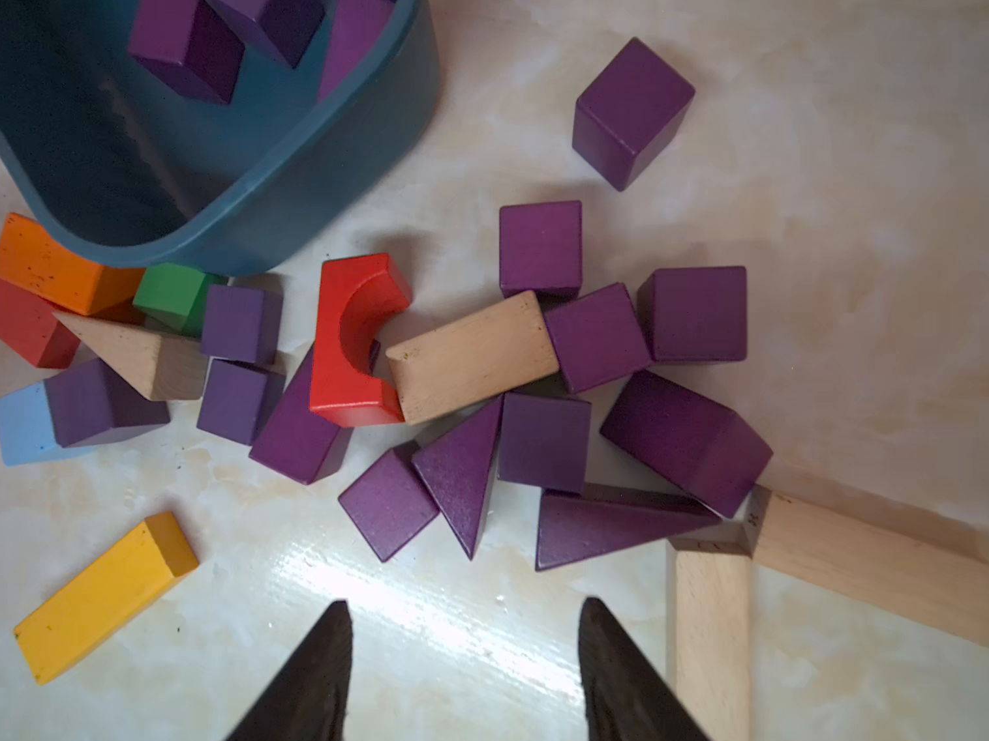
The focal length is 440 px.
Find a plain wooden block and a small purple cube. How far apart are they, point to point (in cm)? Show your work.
Plain wooden block: pixel (489, 353), depth ≈ 15.9 cm
Small purple cube: pixel (594, 326), depth ≈ 15.3 cm
Difference in the image plane ≈ 3.7 cm
Depth difference = 15.9 - 15.3 = 0.6 cm
Straight-line distance = √(difference in the image plane² + depth difference²) = √(3.7² + 0.6²) = 3.7 cm
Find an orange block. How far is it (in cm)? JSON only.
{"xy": [33, 261], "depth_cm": 19.8}
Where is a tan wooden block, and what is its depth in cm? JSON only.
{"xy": [159, 362], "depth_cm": 18.5}
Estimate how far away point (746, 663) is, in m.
0.154
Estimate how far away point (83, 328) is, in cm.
19.1
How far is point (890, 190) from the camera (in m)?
0.165
